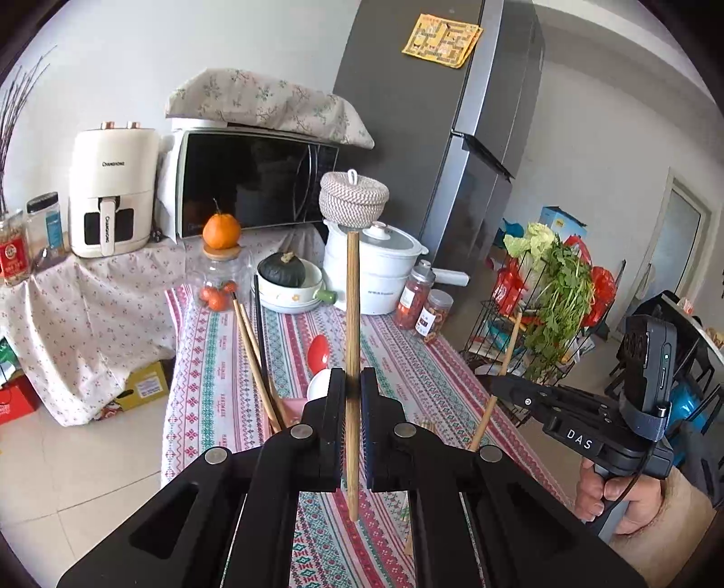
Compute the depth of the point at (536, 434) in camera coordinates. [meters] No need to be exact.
0.85 m
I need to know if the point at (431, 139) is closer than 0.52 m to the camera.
Nope
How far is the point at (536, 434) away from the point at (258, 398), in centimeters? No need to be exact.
105 cm
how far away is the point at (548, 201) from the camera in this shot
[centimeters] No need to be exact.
237 cm
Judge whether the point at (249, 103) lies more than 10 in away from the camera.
Yep
